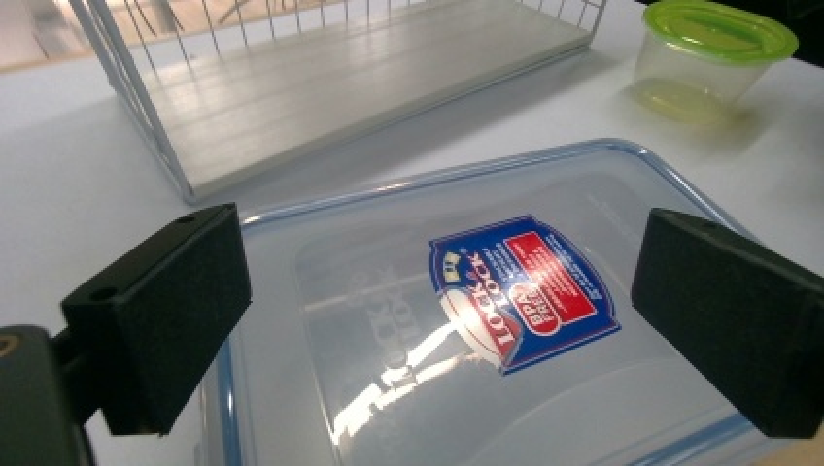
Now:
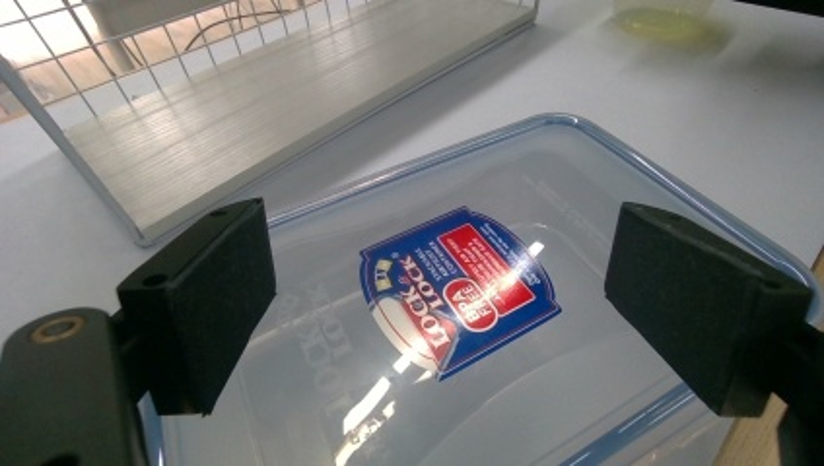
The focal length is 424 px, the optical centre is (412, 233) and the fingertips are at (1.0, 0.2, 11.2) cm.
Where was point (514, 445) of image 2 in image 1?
[571, 447]
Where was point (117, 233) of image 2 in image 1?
[166, 187]
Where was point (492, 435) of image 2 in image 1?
[551, 435]
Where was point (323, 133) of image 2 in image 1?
[376, 121]
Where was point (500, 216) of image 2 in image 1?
[564, 229]
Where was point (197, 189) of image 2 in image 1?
[250, 156]
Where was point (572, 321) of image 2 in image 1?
[630, 339]
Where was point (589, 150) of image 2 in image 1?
[651, 180]
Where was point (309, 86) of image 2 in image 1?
[365, 74]
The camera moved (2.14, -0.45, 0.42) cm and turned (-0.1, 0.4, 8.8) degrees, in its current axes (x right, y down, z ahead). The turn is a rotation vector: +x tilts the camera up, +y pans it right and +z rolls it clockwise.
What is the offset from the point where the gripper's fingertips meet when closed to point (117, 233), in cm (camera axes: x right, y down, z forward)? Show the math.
In image 1: (166, 187)
Lens distortion: small
With the camera's turn undone = (166, 187) rotated by (0.1, -0.4, -8.8) degrees = (158, 225)
Shift in x = 158 − 117 = 41 px
Pixels from centre = 158 − 412 = -254 px
Depth = (focal length × move right − pixels from centre × move ahead) / shift = (424 × 2.14 − (-254) × 0.42) / 41 = (907.36 − (-106.68)) / 41 = 1014.04 / 41 = 24.7 cm
Right of the camera ≈ -17.4 cm
Down from the camera ≈ 0.0 cm
Offset = (right, down, depth) − fingertips = (-17.4, 0.0, 24.7) − (1.0, 0.2, 11.2) = (-18.4, -0.2, 13.5) cm
Between the fingers? no
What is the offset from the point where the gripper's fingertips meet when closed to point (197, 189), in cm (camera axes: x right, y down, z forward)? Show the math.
In image 1: (250, 156)
Lens distortion: small
With the camera's turn undone = (250, 156) rotated by (0.1, -0.4, -8.8) degrees = (237, 181)
Shift in x = 237 − 197 = 40 px
Pixels from centre = 237 − 412 = -175 px
Depth = (focal length × move right − pixels from centre × move ahead) / shift = (424 × 2.14 − (-175) × 0.42) / 40 = (907.36 − (-73.5)) / 40 = 980.86 / 40 = 24.5 cm
Right of the camera = (x − centre x) × depth / focal length = (197 − 412) × 24.5 / 424 = -12.4 cm
Down from the camera = (y − centre y) × depth / focal length = (189 − 233) × 24.5 / 424 = -2.5 cm
Offset = (right, down, depth) − fingertips = (-12.4, -2.5, 24.5) − (1.0, 0.2, 11.2) = (-13.4, -2.7, 13.3) cm
Between the fingers? no
